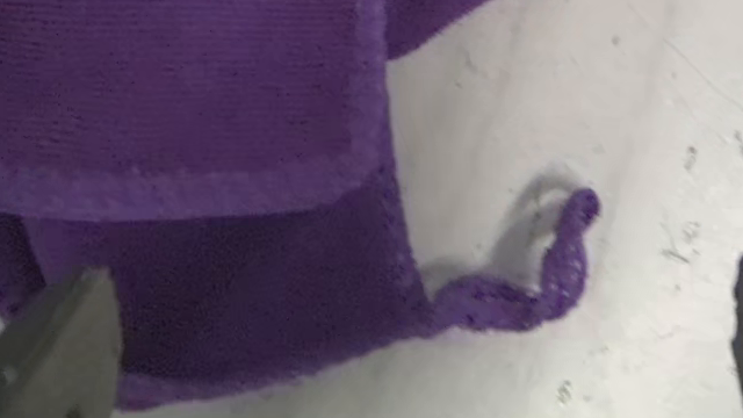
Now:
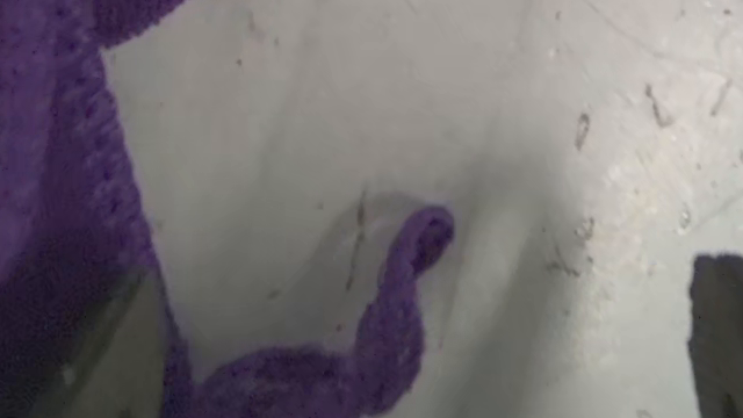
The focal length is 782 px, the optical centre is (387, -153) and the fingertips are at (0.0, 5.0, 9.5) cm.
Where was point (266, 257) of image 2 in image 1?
[473, 220]
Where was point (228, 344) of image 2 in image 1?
[450, 271]
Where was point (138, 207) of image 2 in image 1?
[395, 173]
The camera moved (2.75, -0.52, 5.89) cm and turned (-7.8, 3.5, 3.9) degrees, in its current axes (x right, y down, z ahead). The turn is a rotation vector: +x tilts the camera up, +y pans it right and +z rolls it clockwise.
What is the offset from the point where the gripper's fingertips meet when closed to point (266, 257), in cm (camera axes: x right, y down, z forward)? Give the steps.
Same point in image 1: (473, 220)
Lens distortion: small
Without the rotation = (473, 220) rotated by (7.8, -3.5, -3.9) degrees = (442, 90)
Disparity in x = 442 − 266 = 176 px
Pixels from centre = 442 − 387 = 55 px
Depth = (focal length × move right − pixels from centre × move ahead) / disparity = (782 × 2.75 − 55 × 5.89) / 176 = (2150.5 − 323.95) / 176 = 1826.55 / 176 = 10.4 cm
Right of the camera ≈ -1.6 cm
Down from the camera ≈ 5.1 cm
From the fingertips = (right, down, depth) − fingertips = (-1.6, 5.1, 10.4) − (0.0, 5.0, 9.5) = (-1.6, 0.1, 0.9) cm
Between the fingers? maybe
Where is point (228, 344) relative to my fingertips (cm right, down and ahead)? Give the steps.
Same point in image 1: (450, 271)
Lens distortion: small
Without the rotation = (450, 271) rotated by (7.8, -3.5, -3.9) degrees = (423, 137)
Disparity in y = 137 − 344 = -207 px
Pixels from centre = 137 − (-153) = 290 px
Depth = (focal length × move down − pixels from centre × move ahead) / disparity = (782 × (-0.52) − 290 × 5.89) / (-207) = (-406.64 − 1708.1) / (-207) = -2114.74 / (-207) = 10.2 cm
Right of the camera ≈ -2.1 cm
Down from the camera ≈ 6.1 cm
From the fingertips = (right, down, depth) − fingertips = (-2.1, 6.1, 10.2) − (0.0, 5.0, 9.5) = (-2.1, 1.1, 0.7) cm
Between the fingers? maybe
